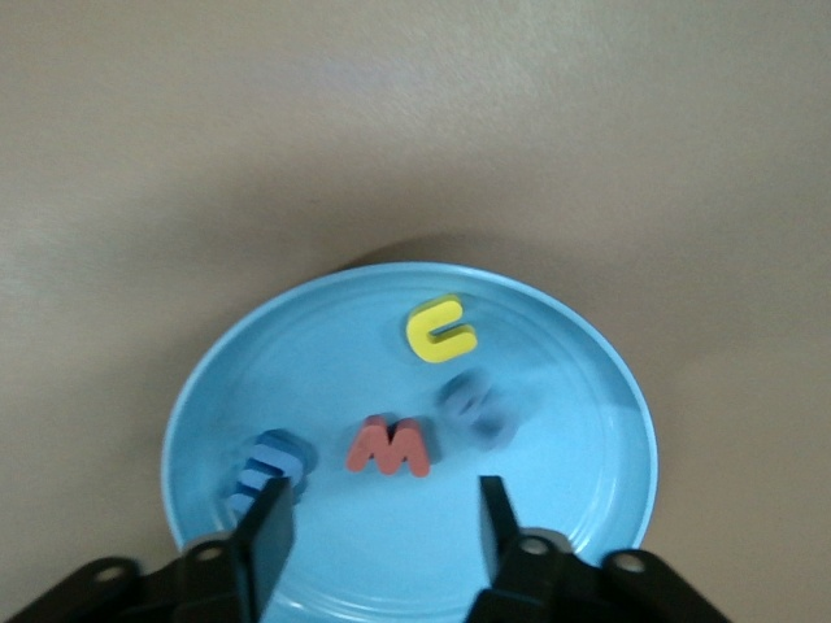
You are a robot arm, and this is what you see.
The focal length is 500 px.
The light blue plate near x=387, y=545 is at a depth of 235 millimeters.
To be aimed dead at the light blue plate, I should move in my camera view down.
